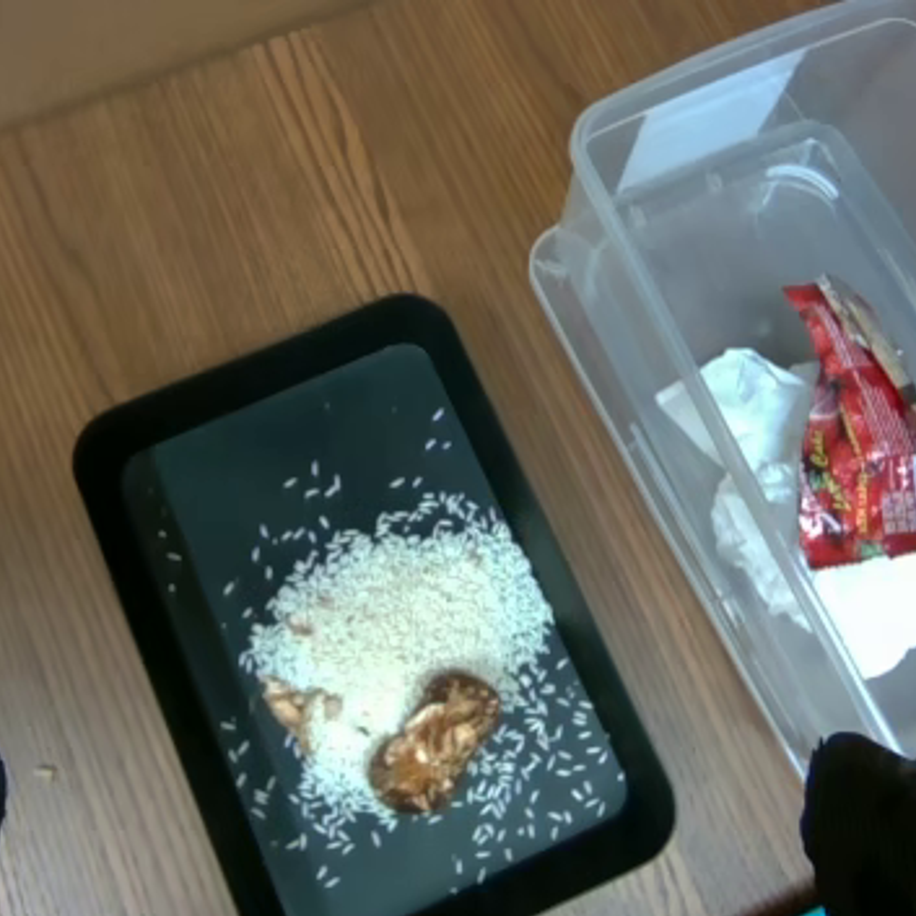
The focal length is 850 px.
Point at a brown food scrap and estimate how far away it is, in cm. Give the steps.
Position in the image: (419, 764)
Edges: (393, 806), (478, 678)
Apparent size = √((478 − 393)² + (806 − 678)²) = 154 px
True size ≈ 6.9 cm
Depth = focal length × true size ÷ apparent size = 850 × 6.9 ÷ 154 = 38.1 cm
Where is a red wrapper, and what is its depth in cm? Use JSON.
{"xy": [886, 504], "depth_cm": 35.9}
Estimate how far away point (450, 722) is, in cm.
38.3
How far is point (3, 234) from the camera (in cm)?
44.0
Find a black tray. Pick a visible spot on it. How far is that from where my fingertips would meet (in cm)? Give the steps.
Where the fingertips would meet: pixel (400, 769), depth ≈ 9.5 cm
Black tray: pixel (338, 400), depth ≈ 42.3 cm
Ahead = object depth − fingertip depth = 42.3 − 9.5 = 32.8 cm
Right of the fingertips ≈ -3.4 cm
Down from the fingertips ≈ -6.9 cm
Straight-line distance = √(ahead² + right² + down²) = √(32.8² + (-3.4)² + (-6.9)²) = 33.7 cm
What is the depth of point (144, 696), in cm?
39.3
